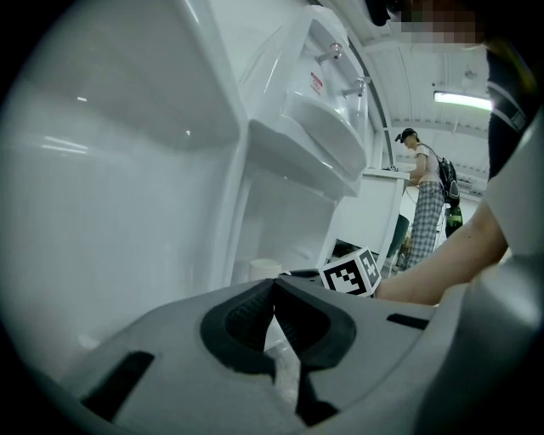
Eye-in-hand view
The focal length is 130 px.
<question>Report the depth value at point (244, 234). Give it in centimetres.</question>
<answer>about 34.7 centimetres</answer>
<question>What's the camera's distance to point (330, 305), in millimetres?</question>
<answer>about 62 millimetres</answer>
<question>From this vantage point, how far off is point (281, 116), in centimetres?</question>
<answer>about 10.9 centimetres</answer>
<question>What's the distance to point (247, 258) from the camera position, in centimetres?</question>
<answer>about 37.1 centimetres</answer>
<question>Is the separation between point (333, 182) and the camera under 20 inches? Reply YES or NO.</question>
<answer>YES</answer>
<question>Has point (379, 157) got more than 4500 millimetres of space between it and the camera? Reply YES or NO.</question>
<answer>NO</answer>
